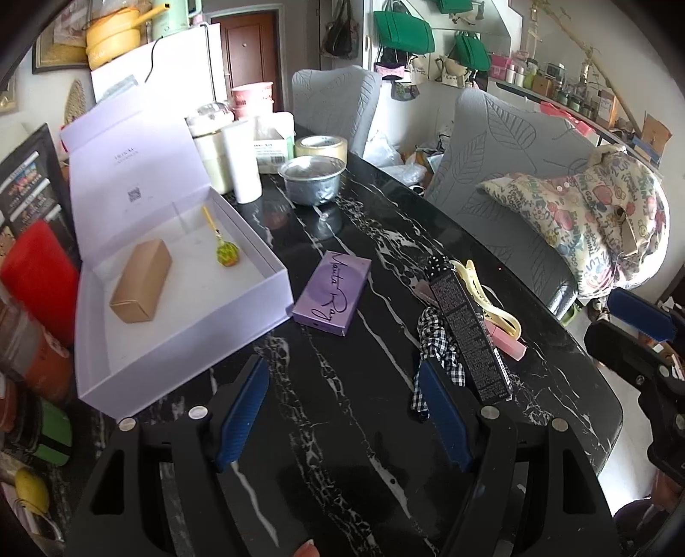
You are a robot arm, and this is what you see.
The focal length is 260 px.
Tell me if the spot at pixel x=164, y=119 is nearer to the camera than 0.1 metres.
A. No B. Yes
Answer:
A
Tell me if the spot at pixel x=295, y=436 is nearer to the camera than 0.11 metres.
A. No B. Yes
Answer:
A
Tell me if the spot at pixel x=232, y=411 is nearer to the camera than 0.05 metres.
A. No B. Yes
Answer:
A
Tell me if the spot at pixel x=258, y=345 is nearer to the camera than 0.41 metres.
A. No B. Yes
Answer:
B
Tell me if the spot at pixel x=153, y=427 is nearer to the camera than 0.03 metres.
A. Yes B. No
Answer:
B
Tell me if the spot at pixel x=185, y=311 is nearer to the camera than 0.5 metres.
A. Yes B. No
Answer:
A
